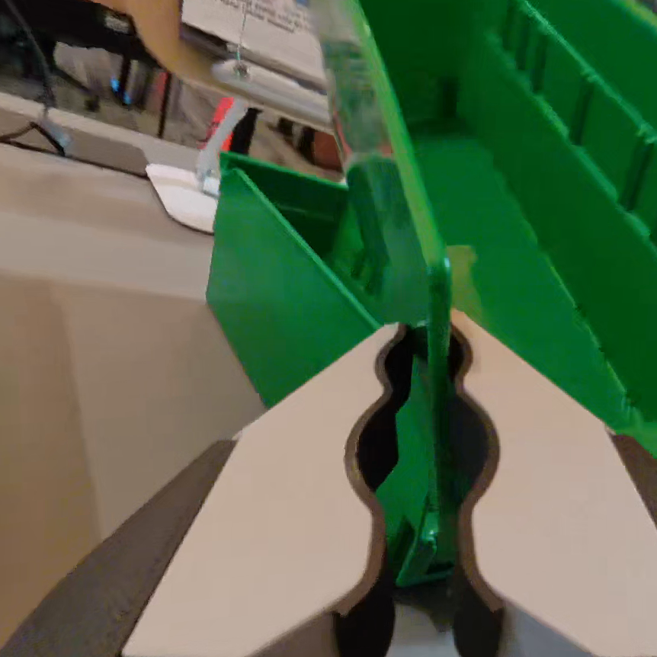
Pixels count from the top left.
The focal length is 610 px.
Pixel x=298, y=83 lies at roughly 54.3 centimeters from the camera.
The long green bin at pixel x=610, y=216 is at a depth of 22.6 centimeters.
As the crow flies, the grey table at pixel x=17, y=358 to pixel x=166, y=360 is 7.3 centimeters.
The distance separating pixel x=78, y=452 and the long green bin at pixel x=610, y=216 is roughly 24.5 centimeters.
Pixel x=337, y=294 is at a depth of 28.6 centimeters.
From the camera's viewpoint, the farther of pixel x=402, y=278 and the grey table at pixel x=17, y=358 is the grey table at pixel x=17, y=358.
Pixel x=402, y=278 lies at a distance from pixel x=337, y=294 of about 14.2 centimeters.
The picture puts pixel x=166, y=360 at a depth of 37.6 centimeters.
